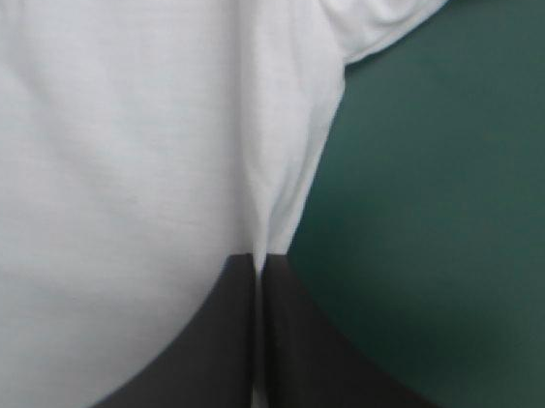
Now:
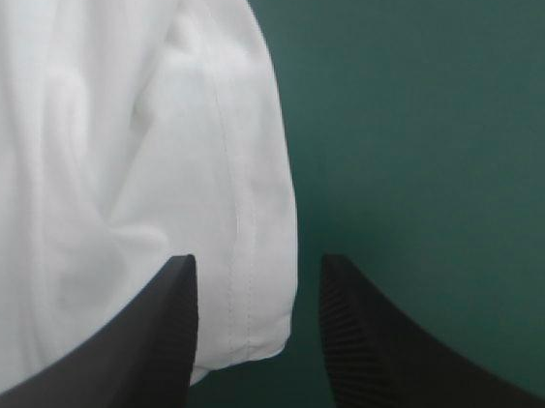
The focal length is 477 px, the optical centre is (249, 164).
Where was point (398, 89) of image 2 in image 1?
out of view
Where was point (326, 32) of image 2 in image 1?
out of view
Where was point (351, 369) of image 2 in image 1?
on the gripper
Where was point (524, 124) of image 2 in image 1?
out of view
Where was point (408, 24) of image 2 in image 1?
out of view
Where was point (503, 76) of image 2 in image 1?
out of view
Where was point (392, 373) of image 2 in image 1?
on the gripper
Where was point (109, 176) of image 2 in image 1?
out of view
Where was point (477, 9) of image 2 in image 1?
out of view
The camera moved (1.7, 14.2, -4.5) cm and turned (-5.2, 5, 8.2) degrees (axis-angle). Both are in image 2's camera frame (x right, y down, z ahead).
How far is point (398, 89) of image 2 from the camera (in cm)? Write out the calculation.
In image 1: out of view, so can't triangulate
Depth ≈ 18.5 cm
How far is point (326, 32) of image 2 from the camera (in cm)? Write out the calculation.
In image 1: out of view, so can't triangulate
Depth ≈ 18.7 cm
